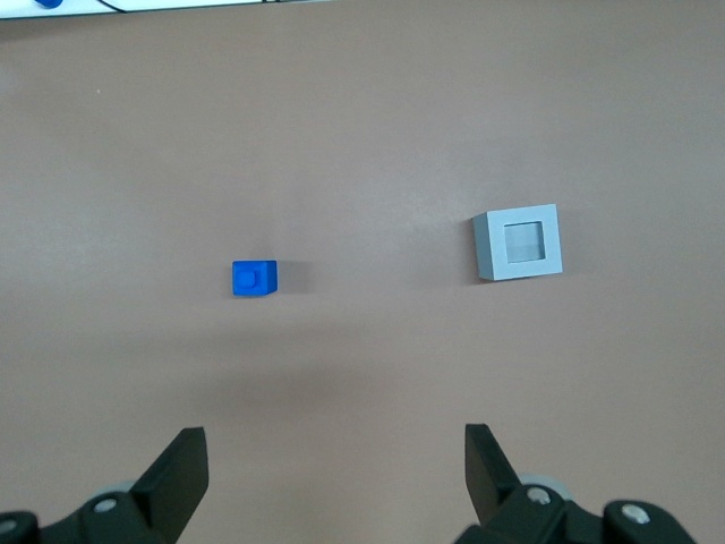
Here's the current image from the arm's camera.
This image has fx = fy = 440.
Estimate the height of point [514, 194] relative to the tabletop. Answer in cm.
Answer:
0.0 centimeters
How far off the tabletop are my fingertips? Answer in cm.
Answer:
49.6 centimeters
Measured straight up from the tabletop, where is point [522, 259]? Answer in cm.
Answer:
7.7 centimeters
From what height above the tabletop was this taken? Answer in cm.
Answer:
64.9 centimeters
